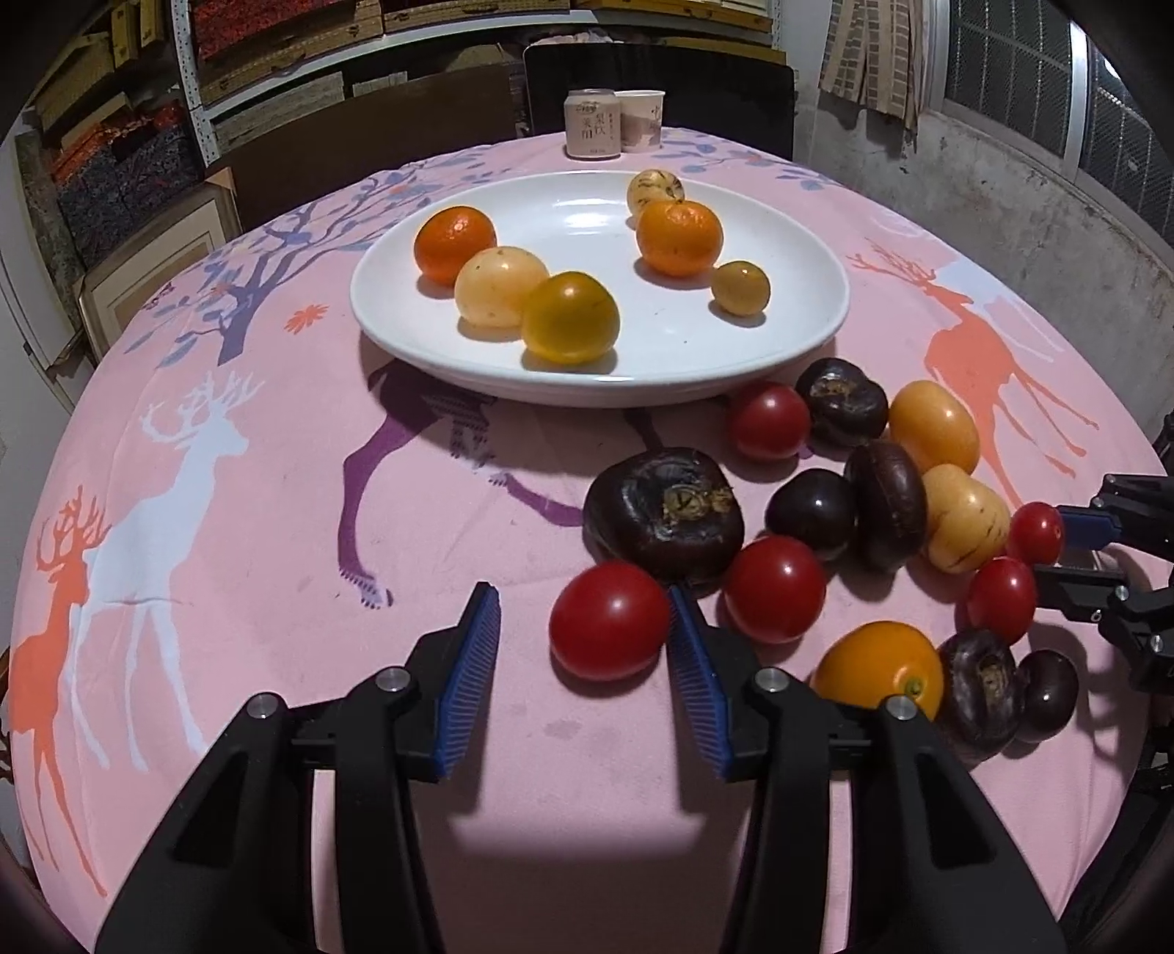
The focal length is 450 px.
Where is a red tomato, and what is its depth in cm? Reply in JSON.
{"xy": [608, 620], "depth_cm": 10.2}
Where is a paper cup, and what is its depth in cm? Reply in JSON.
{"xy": [641, 120], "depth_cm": 41.5}
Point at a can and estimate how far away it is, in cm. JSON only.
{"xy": [593, 123], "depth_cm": 39.3}
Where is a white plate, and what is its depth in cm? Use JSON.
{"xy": [821, 334], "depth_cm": 14.4}
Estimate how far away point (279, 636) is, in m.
0.12
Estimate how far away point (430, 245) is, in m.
0.20
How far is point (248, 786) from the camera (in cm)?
4.3
